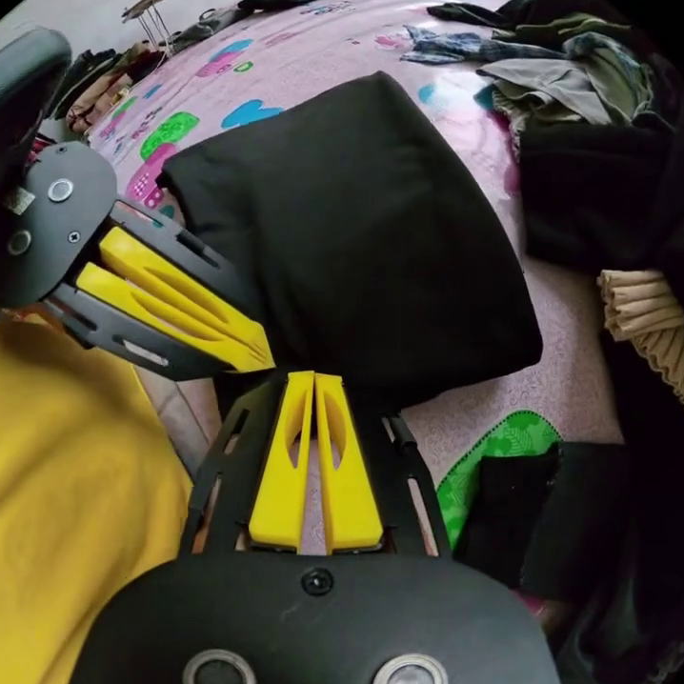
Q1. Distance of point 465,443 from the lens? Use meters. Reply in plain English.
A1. The depth of point 465,443 is 0.19 m.

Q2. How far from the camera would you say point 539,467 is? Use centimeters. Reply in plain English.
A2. Point 539,467 sits 16 cm from the camera.

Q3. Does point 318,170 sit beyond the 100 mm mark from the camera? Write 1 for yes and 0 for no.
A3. 1

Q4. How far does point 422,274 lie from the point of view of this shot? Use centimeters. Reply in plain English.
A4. Point 422,274 lies at roughly 17 cm from the camera.

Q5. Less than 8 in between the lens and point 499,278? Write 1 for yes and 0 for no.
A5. 1

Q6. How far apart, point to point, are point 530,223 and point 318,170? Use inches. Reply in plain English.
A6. Point 530,223 and point 318,170 are 8 in apart.

